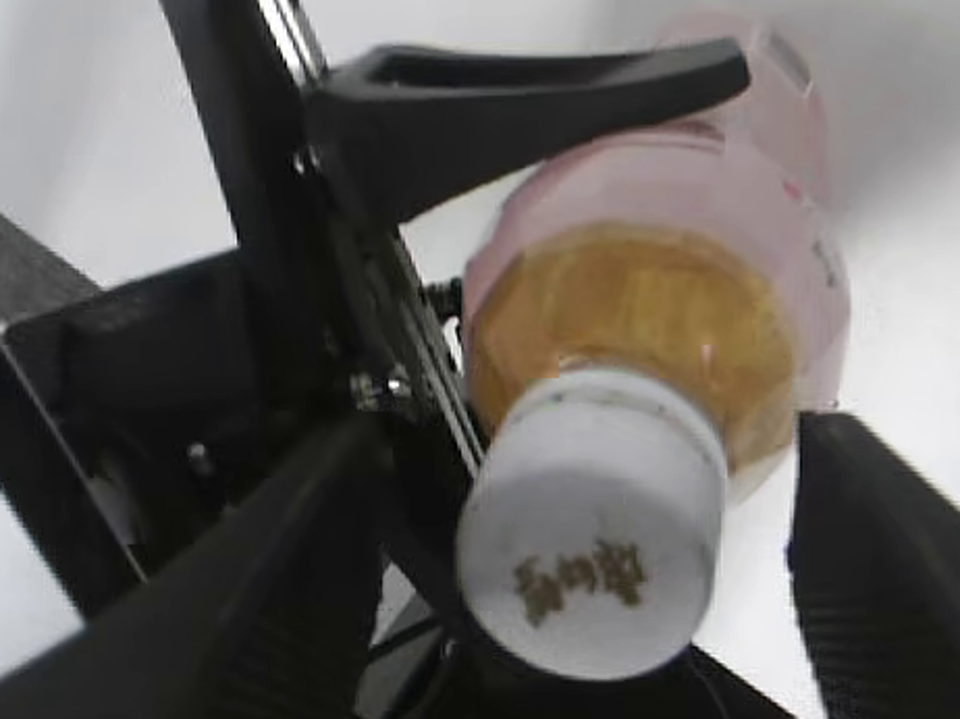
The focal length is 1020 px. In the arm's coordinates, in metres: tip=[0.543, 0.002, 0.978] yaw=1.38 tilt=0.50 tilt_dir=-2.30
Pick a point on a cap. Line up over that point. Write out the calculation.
Cap: at (589, 522)
Spot straight below the gripper: (587, 488)
Gap right in the picture ~ 0.007 m
Gap up in the picture ~ 0.003 m
Picture right, in the arm's axes = (cos(yaw), sin(yaw)) = (cos(1.38), sin(1.38)) = (0.190, 0.982)
Picture up, in the arm's axes = (-sin(yaw), cos(yaw)) = (-0.982, 0.190)
Move = gap right * picture right + gap up * picture up = 0.007 * (0.190, 0.982) + 0.003 * (-0.982, 0.190) = (-0.002, 0.007) m
Target = tip + move = (0.543, 0.002) + (-0.002, 0.007) = (0.541, 0.009) m
Distance to move = sqrt((-0.002)**2 + 0.007**2) = 0.007 m
Lined up before the move (within 0.02 m)? 0.007 < 0.02, so yes
